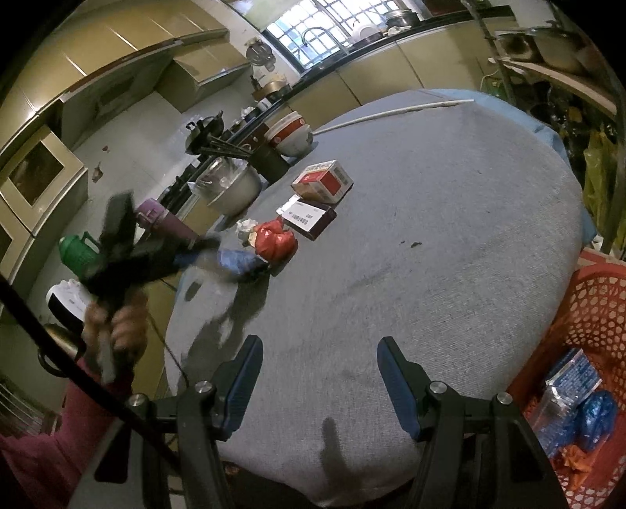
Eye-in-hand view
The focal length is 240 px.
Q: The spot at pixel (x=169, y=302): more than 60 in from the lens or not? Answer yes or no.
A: No
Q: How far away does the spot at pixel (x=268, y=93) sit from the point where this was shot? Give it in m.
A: 1.486 m
